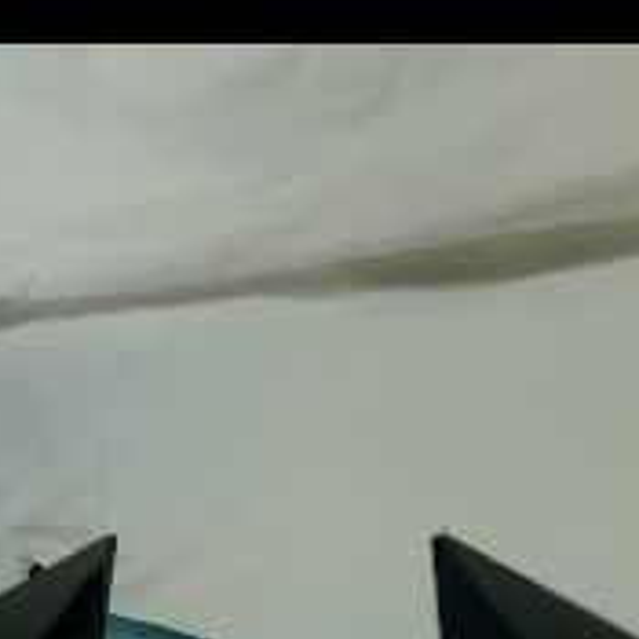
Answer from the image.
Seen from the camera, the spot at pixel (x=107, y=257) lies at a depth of 16.3 inches.
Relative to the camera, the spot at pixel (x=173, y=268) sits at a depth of 15.2 inches.
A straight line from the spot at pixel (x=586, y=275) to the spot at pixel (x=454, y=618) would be 5.0 inches long.
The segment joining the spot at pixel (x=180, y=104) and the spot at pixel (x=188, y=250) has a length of 2.5 inches.
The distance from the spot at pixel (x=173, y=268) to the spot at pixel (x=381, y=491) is 5.7 inches.
